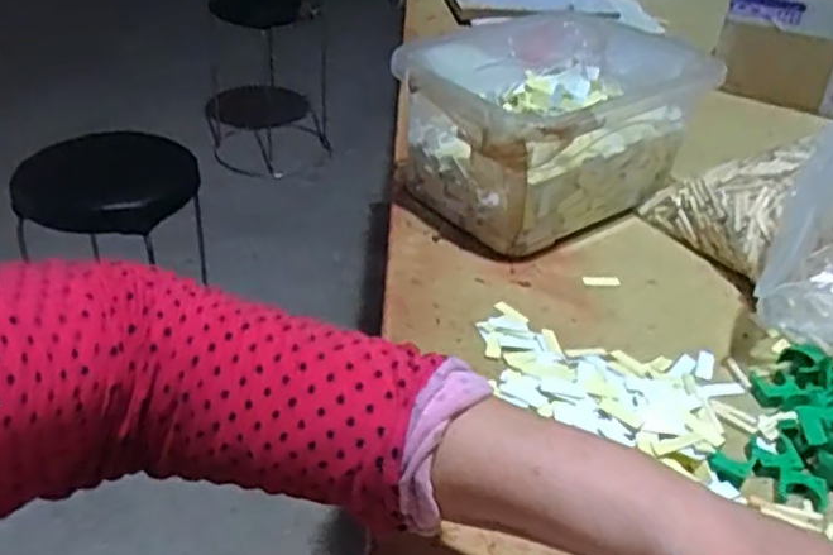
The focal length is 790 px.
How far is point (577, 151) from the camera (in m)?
0.62
